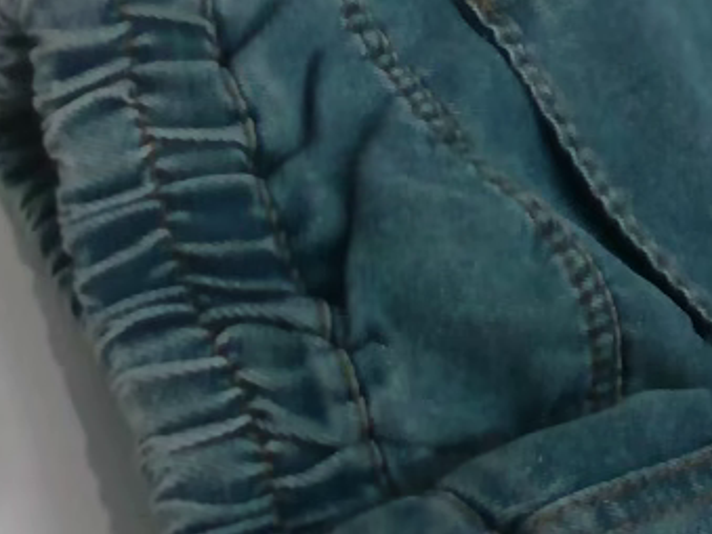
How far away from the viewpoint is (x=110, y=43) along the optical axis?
22.7 centimetres

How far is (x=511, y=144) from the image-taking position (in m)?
0.298

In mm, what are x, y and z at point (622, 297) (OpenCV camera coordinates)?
(57, 7, 270)

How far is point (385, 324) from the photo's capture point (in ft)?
0.780

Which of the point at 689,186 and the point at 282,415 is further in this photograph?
the point at 689,186

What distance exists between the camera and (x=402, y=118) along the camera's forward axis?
10.99 inches

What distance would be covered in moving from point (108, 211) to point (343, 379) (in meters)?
0.050

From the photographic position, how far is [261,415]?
218 millimetres

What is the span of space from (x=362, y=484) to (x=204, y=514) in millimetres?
28

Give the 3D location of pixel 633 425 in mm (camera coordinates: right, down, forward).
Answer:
(52, 30, 240)

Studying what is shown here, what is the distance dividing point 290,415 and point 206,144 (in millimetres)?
53

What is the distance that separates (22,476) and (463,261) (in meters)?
0.090

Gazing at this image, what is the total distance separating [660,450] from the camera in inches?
9.30

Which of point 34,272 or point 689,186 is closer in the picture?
point 34,272

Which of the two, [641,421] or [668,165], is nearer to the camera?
[641,421]

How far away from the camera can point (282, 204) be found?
9.62 inches

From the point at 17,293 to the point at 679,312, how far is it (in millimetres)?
140

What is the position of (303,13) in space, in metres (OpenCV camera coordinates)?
(-0.011, -0.055, 0.278)

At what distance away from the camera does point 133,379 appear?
215 millimetres

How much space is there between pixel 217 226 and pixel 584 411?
0.274 feet

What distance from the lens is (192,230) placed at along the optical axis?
23.0 centimetres
